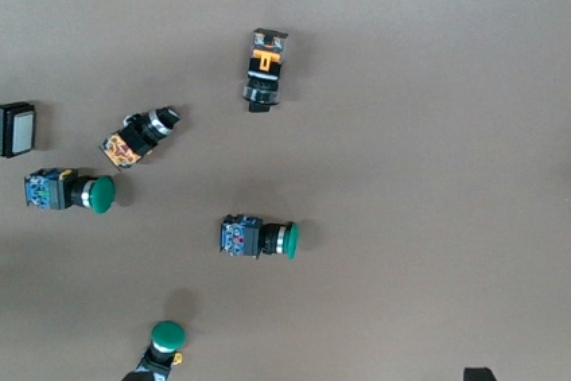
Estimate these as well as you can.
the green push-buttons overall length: 8.2 cm.
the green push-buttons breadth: 4.0 cm.
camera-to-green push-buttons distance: 54.1 cm.
